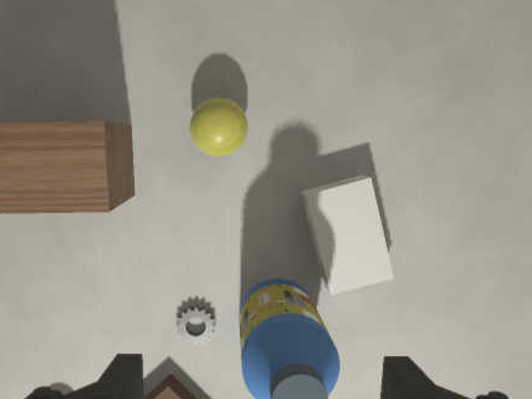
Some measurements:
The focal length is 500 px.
> Measured only along the gripper's pointing direction, how far away from the fingertips is the ball (inches)? Tell me briefly.
About 7.6 in.
> What is the full left/right, up/down, forward/back move of the jaws toward the surface at <220, 131> (inches)? Tell me briefly.
Move 0.6 in to the left, 2.6 in up and 7.6 in forward.
> The block at <27, 167>: how far in front of the fingers, along the direction the hand points (inches)? Tell me briefly.
The block at <27, 167>: 5.9 in.
> Report the distance the gear lies ahead of the fingertips along the gripper's heading. Use inches. Tell me briefly.
Looks like 8.6 in.
> From this vantage point, how far off is the bottle (inches)? Tell me briefly.
Close to 11.0 in.
> In the image from the wrist camera, what shift lines the gripper up on the ball (inches)? Tell me briefly.
0.7 in to the left and 2.7 in up, roughly.
> How much lateral travel brings the tool tip in line with the bottle (inches)? Tell me briefly.
Around 0.9 in to the right.
